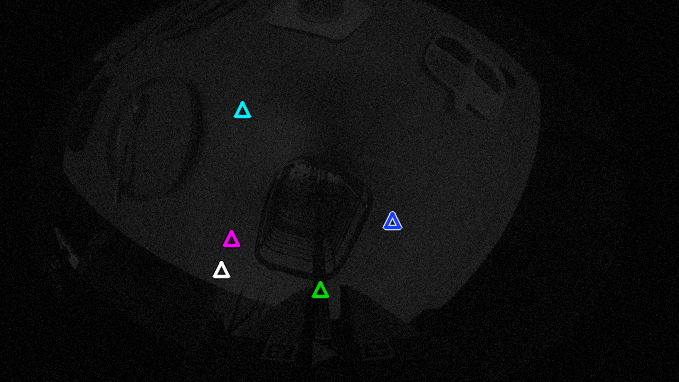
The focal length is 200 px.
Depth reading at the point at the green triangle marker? 12.6 centimetres
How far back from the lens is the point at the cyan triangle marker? 21.7 centimetres
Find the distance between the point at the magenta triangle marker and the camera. 25.6 centimetres
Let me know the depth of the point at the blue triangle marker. 27.3 centimetres
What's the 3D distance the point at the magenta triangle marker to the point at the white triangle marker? 7.5 centimetres
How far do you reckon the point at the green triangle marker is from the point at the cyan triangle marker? 24.2 centimetres
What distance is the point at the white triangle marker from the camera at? 26.6 centimetres
